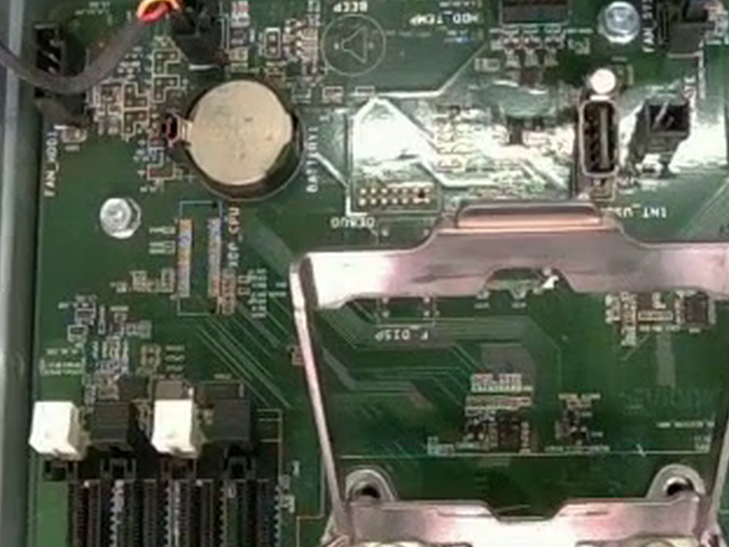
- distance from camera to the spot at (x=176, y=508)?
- About 16.5 centimeters from the camera.
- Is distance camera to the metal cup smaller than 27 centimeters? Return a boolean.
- I'd need a view that shows the metal cup, and this one doesn't.
